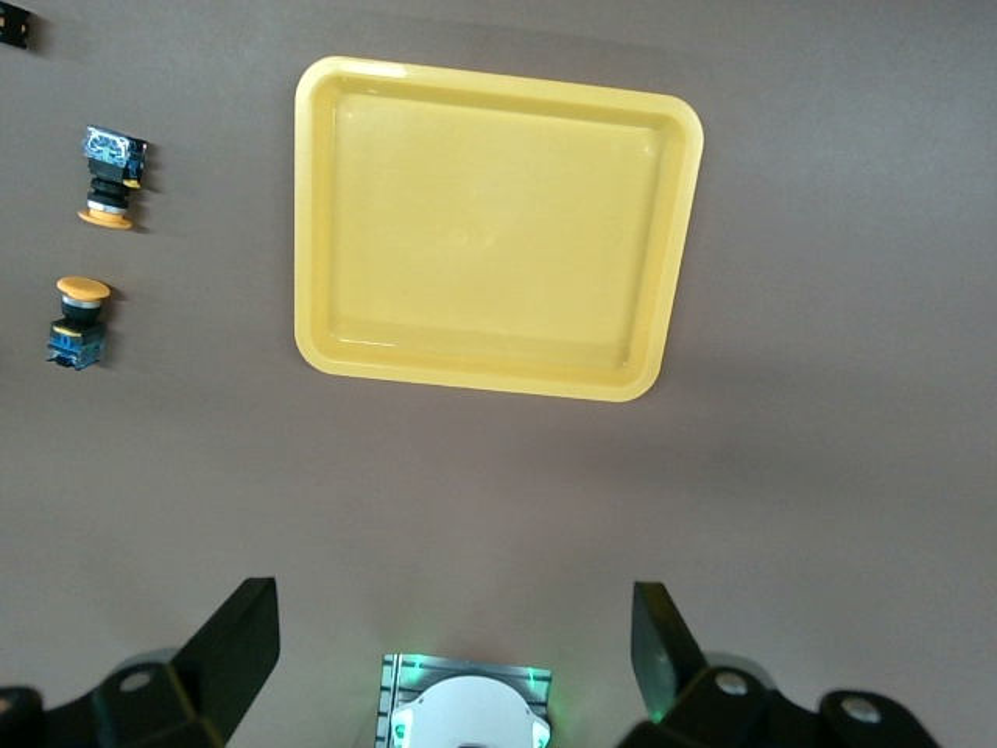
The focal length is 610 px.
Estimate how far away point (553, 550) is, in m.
0.646
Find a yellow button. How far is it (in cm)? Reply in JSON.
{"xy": [84, 289], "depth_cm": 52.8}
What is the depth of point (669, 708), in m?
0.111
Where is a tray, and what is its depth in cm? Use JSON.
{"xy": [489, 222], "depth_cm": 53.8}
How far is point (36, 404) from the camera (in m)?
0.589
